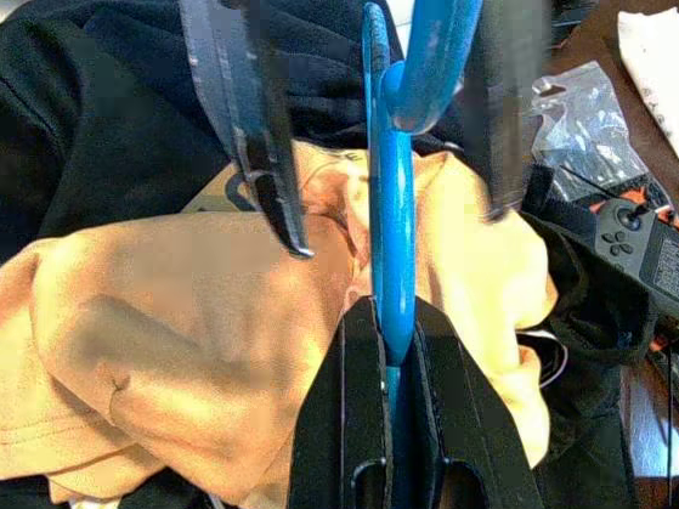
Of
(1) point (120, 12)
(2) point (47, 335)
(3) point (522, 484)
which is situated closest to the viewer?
(3) point (522, 484)

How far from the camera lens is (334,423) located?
7.3 cm

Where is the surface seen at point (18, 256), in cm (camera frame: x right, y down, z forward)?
(-11.6, 0.1, 17.8)

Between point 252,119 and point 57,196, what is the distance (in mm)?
135

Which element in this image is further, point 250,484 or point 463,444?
point 250,484

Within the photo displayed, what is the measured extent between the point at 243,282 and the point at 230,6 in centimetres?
12.3

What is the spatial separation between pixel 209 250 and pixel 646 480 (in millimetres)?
291

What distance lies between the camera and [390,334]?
0.291 feet

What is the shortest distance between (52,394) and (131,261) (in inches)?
2.40

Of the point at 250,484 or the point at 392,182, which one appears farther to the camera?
the point at 250,484

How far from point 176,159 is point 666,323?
1.002 ft

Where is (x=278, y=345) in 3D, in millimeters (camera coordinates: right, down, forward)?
(-21, 32, 175)

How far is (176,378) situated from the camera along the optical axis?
162 mm

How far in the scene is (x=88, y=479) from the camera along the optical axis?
19.1 centimetres

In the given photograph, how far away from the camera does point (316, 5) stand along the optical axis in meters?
0.270

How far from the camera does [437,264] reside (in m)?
0.163

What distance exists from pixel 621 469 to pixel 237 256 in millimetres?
234

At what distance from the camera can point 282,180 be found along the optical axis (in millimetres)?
78

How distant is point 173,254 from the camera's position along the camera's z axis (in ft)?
0.594

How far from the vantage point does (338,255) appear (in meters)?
0.188

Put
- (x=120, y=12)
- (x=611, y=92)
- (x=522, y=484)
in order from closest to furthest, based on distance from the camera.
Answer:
(x=522, y=484)
(x=120, y=12)
(x=611, y=92)

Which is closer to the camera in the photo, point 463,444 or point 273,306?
point 463,444

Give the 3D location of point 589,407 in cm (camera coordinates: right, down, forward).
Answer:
(11.9, 7.3, 23.2)
